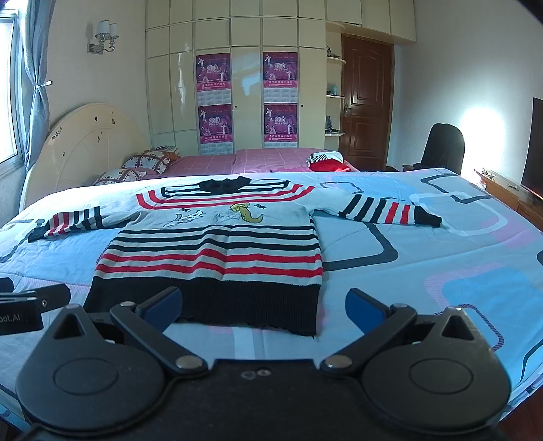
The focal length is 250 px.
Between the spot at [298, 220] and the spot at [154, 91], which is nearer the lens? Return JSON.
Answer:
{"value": "spot at [298, 220]"}
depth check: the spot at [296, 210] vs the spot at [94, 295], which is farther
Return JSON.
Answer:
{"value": "spot at [296, 210]"}
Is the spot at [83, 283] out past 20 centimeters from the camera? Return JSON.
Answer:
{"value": true}
